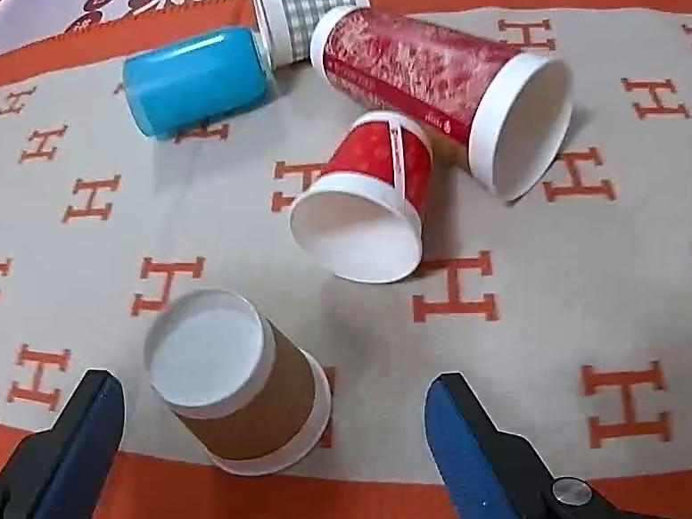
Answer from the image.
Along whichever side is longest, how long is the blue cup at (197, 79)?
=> 109 mm
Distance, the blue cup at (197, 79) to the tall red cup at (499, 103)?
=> 227 mm
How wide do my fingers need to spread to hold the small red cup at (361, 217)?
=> 60 mm
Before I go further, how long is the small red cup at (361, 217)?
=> 96 mm
